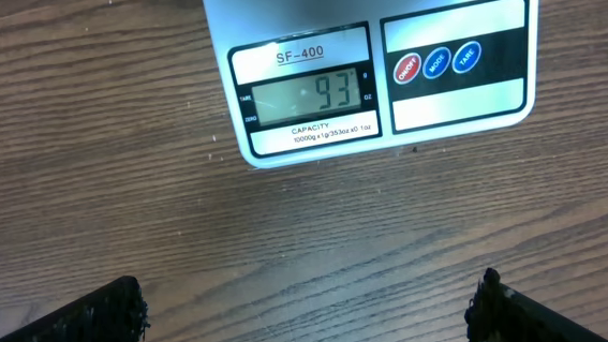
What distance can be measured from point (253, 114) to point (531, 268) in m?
0.189

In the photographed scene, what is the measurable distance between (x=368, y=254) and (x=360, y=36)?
123 mm

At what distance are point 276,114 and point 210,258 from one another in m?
0.100

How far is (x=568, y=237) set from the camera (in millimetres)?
201

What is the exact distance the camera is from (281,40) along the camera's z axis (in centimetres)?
16.5

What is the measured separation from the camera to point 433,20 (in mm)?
161

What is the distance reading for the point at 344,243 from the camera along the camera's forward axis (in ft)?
0.682

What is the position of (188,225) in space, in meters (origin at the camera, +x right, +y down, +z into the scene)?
(-0.069, 0.033, 0.209)

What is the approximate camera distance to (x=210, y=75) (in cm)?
19.1

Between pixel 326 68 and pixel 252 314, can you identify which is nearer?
pixel 326 68

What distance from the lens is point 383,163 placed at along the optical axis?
0.197m

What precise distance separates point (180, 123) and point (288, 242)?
3.65 inches

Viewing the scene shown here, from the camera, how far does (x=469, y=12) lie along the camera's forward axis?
0.159 m

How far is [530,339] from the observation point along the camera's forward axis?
7.2 centimetres

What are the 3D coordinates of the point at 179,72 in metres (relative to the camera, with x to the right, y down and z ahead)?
(-0.067, -0.054, 0.192)

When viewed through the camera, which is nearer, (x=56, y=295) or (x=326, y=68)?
(x=326, y=68)
